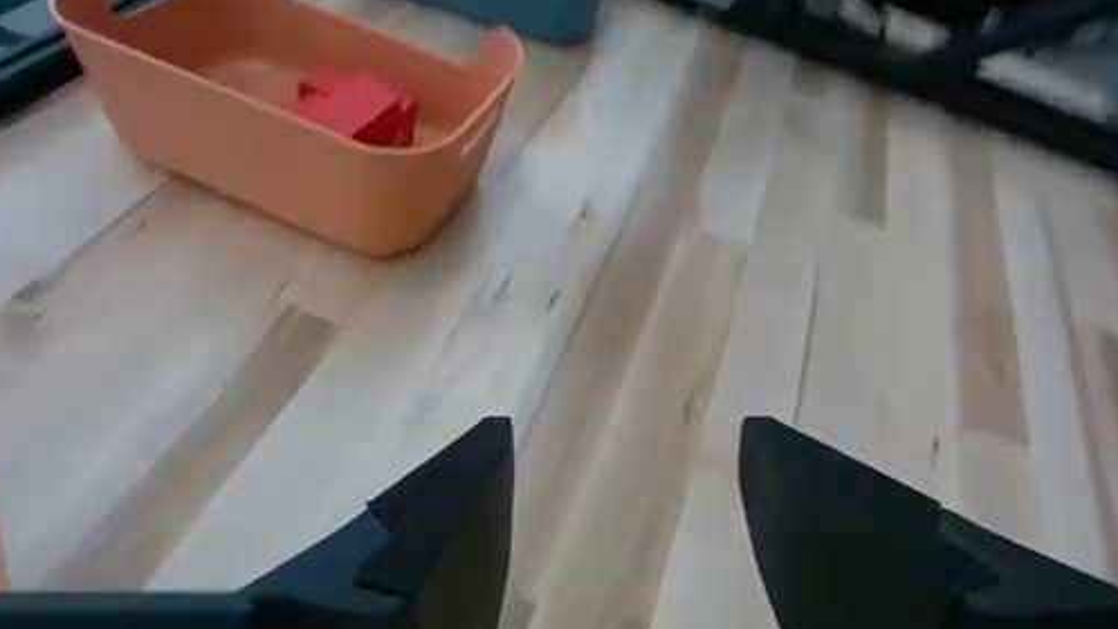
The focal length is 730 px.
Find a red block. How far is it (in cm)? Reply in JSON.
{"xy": [349, 102], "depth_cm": 40.7}
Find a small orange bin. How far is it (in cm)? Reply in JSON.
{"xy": [198, 104], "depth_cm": 33.4}
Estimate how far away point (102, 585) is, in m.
0.251
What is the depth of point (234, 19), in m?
0.433
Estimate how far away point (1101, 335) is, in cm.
47.5
